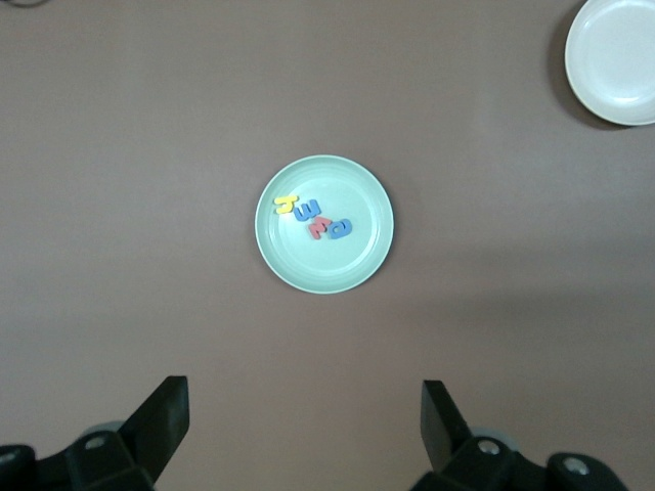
Prompt: how wide the green plate @ (358,195) is?
Response: ~0.201 meters.

Prompt: For this image, determine the depth of the cream plate @ (614,56).
Response: ~0.557 meters.

